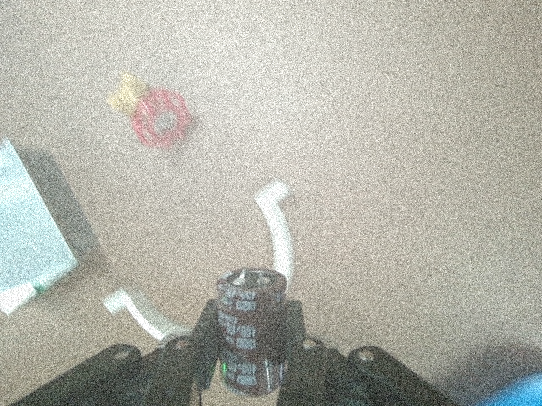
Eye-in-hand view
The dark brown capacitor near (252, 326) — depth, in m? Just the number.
0.129
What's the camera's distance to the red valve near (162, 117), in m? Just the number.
0.265
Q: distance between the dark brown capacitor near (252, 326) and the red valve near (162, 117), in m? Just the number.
0.199
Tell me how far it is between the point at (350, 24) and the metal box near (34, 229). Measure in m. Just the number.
0.326
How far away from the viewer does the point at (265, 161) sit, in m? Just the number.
0.284
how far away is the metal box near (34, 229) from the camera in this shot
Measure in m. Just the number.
0.292
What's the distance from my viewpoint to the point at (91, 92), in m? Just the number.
0.317
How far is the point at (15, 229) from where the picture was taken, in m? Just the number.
0.296
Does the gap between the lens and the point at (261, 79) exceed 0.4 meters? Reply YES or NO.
NO
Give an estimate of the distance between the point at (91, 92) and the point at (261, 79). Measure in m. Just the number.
0.171
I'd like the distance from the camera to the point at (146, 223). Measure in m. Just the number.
0.310
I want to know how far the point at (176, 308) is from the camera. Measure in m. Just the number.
0.307
